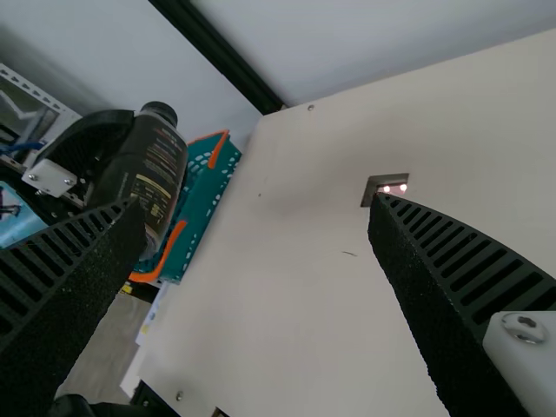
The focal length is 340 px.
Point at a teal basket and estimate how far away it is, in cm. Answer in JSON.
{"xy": [209, 174], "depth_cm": 72.9}
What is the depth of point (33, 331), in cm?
6.8
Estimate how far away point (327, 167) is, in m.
0.562
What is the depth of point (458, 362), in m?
0.069
